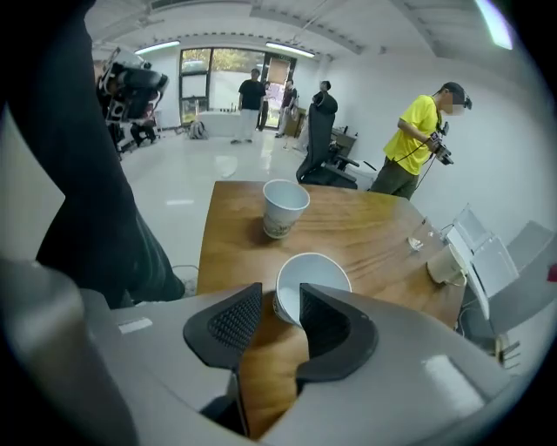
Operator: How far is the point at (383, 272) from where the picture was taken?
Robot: 9.1 inches
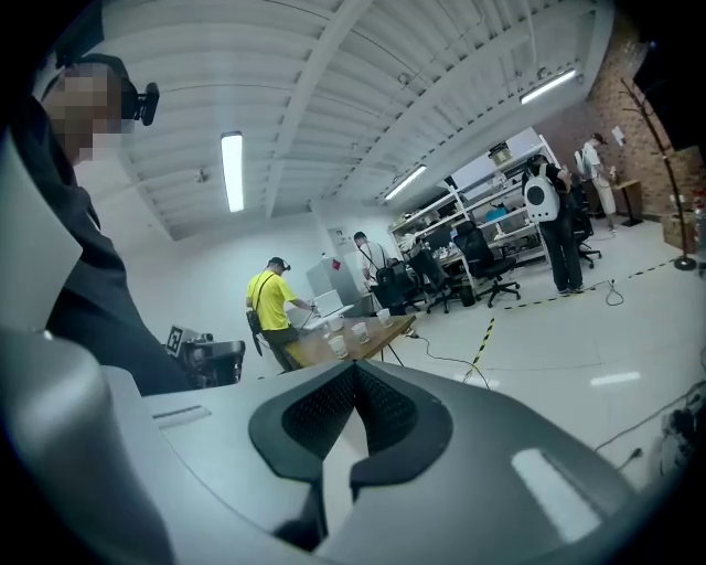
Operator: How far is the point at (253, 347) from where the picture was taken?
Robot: 84.7 inches
